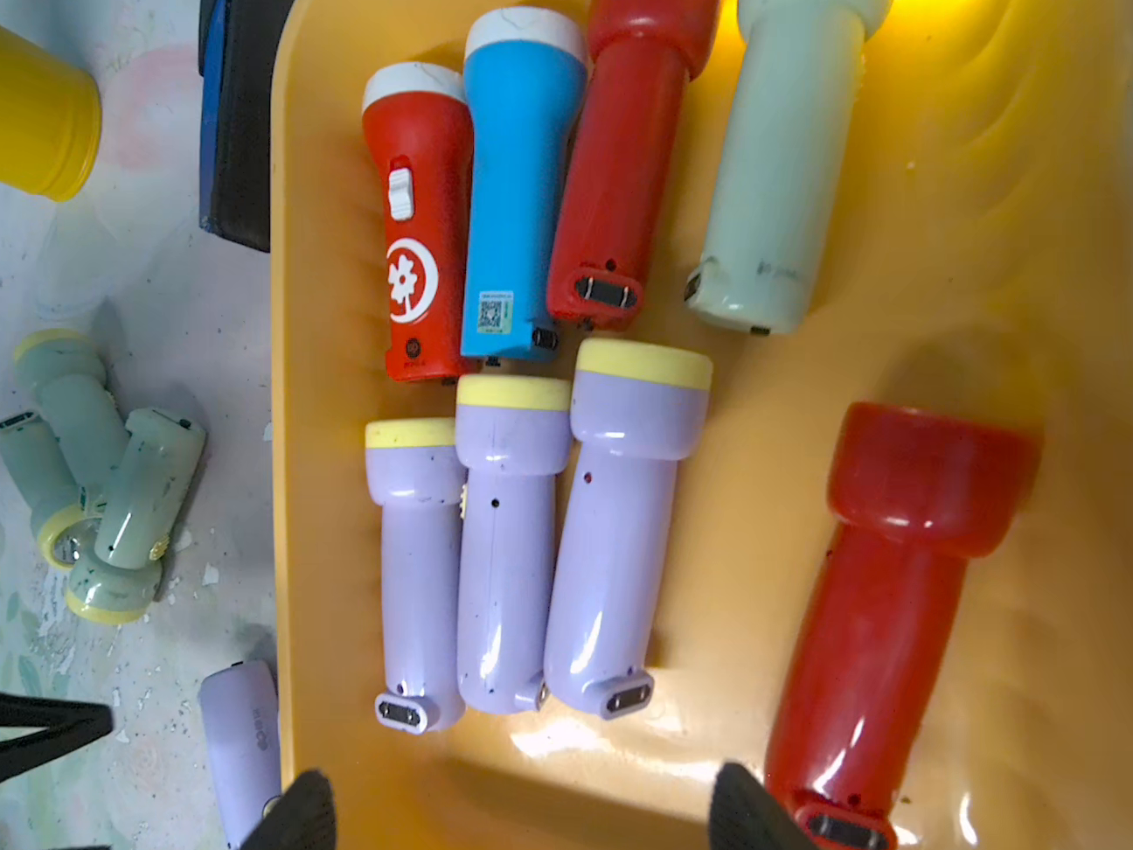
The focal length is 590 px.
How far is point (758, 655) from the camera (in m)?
0.212
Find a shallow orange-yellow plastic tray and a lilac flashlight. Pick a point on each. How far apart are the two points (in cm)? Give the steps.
Shallow orange-yellow plastic tray: at (1001, 296), depth ≈ 17.9 cm
Lilac flashlight: at (640, 386), depth ≈ 18.7 cm
Difference across the image ≈ 11.1 cm
Depth difference = 18.7 - 17.9 = 0.8 cm
Straight-line distance = √(difference across the image² + depth difference²) = √(11.1² + 0.8²) = 11.1 cm
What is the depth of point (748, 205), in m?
0.181
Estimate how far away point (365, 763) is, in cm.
24.7
